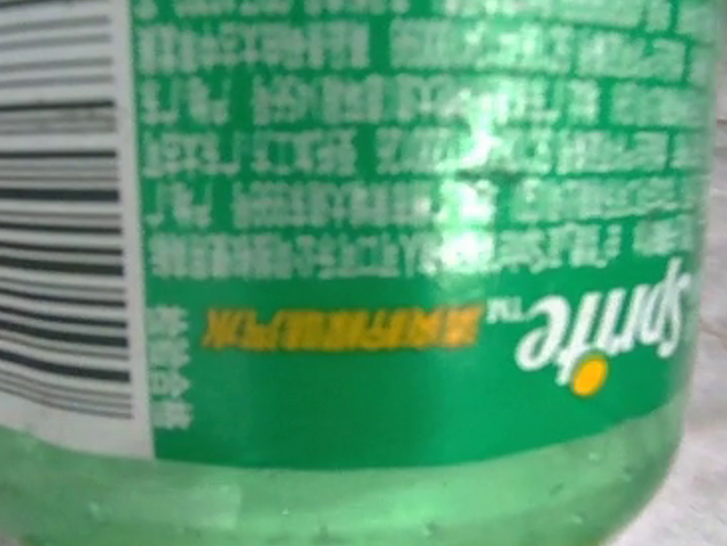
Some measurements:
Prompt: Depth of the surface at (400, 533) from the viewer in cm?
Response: It's 5.5 centimeters away.

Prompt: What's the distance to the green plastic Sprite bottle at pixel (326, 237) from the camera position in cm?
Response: Roughly 5.3 centimeters from the viewpoint.

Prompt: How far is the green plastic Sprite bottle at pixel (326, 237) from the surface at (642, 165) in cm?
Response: Roughly 2.7 centimeters.

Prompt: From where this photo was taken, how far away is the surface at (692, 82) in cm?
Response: Estimated at 6.7 centimeters.

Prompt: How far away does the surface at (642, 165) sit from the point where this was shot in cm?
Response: It's 6.3 centimeters away.

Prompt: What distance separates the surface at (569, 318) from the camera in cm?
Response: Estimated at 6.0 centimeters.

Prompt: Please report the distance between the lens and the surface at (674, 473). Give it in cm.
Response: I'd estimate 21.6 centimeters.

